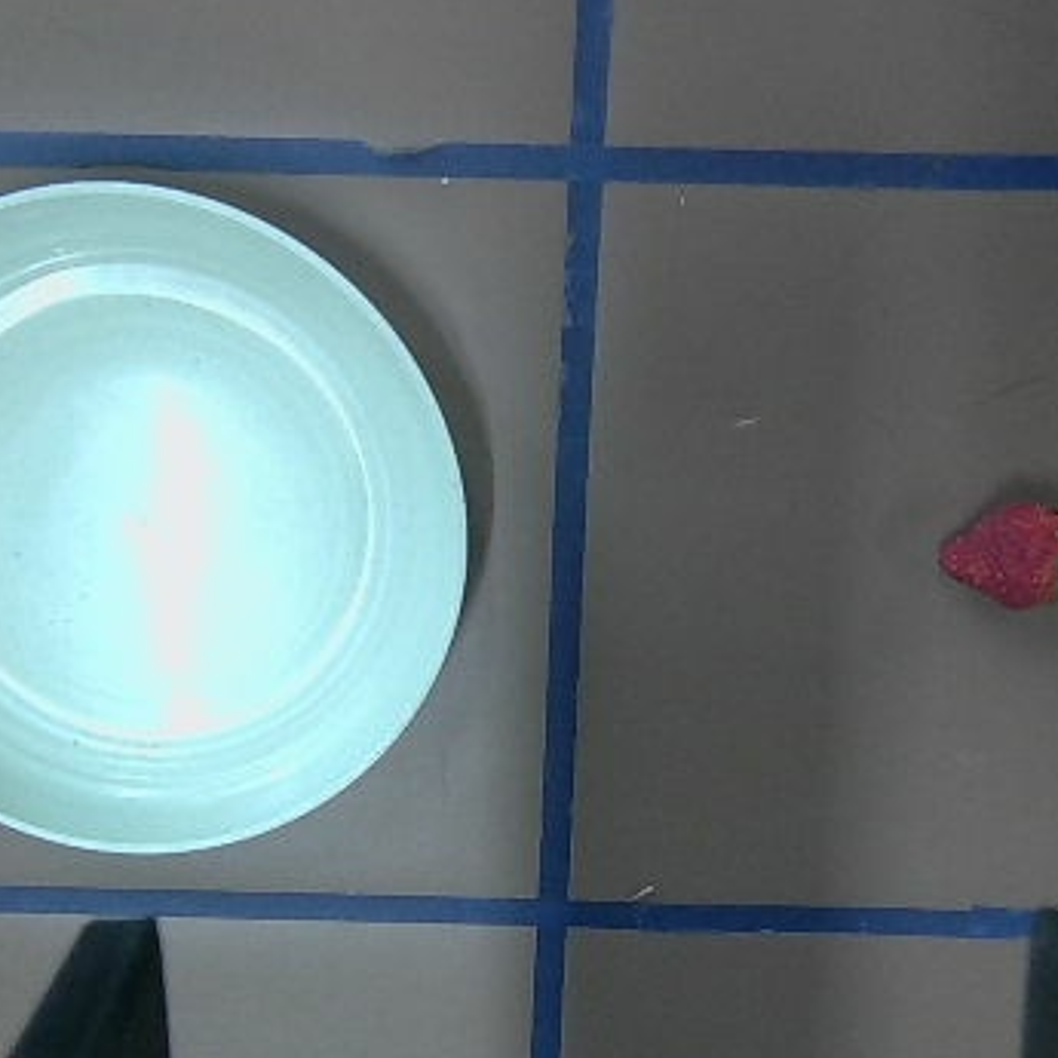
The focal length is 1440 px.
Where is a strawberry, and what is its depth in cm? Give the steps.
Location: (1022, 556)
Endpoints: (1010, 507), (1010, 605)
Span in pixels = 605 - 507 = 98 px
Physical span: about 2.8 cm
Depth = focal length * physical span / span in pixels = 1440 * 2.8 / 98 = 41.1 cm
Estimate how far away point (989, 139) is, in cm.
40.5
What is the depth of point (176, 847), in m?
0.43
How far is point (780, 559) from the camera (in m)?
0.44
